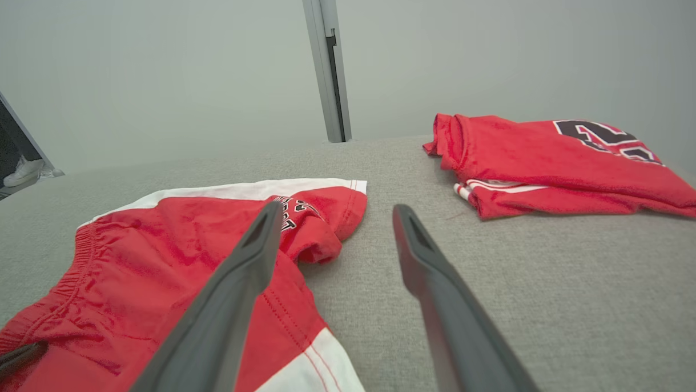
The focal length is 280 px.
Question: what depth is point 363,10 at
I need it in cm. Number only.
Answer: 56.2

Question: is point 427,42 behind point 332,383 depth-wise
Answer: yep

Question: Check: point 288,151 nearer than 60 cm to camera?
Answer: yep

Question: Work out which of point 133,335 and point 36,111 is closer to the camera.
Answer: point 133,335

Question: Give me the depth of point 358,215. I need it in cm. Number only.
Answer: 24.6

